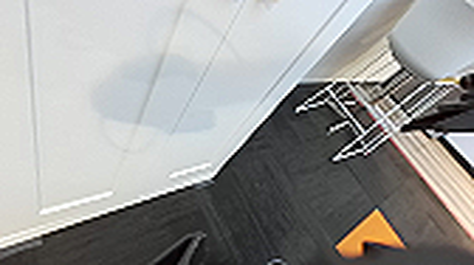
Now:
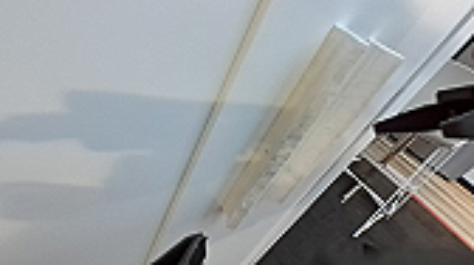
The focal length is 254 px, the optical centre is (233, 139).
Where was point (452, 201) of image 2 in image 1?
[429, 155]
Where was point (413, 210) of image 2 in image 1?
[390, 153]
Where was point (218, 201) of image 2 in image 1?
out of view
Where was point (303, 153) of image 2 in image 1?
out of view
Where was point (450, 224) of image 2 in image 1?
[420, 170]
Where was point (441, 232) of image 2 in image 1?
[410, 174]
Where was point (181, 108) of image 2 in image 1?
out of view
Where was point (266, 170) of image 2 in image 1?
out of view
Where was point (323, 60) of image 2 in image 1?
out of view
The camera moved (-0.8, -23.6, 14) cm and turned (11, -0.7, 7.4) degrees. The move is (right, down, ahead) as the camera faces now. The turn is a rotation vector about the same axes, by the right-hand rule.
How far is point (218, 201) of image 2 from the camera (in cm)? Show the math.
In image 1: out of view, so can't triangulate
Depth: about 27.9 cm
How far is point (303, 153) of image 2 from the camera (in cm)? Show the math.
In image 1: out of view, so can't triangulate
Depth: about 27.0 cm
